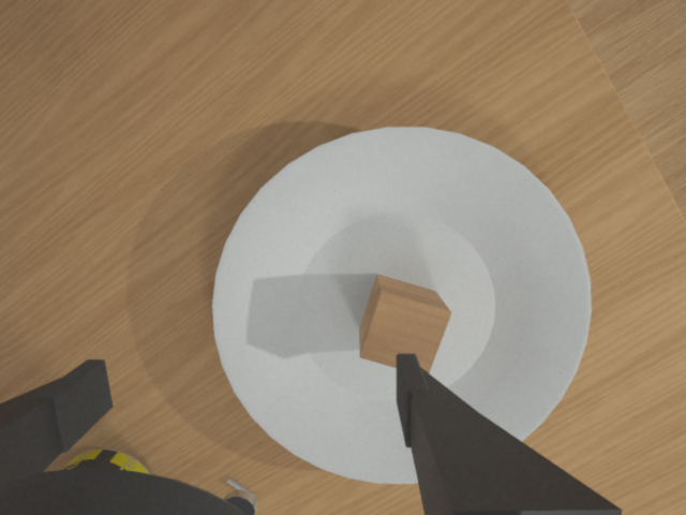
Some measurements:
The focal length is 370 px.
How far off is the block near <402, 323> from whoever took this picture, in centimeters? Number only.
18.9
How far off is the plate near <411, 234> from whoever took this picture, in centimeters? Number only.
21.6
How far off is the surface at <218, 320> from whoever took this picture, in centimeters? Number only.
21.1
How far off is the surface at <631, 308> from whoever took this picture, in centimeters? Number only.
22.6
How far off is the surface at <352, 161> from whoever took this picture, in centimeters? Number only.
19.6
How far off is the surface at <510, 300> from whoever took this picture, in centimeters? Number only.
21.9
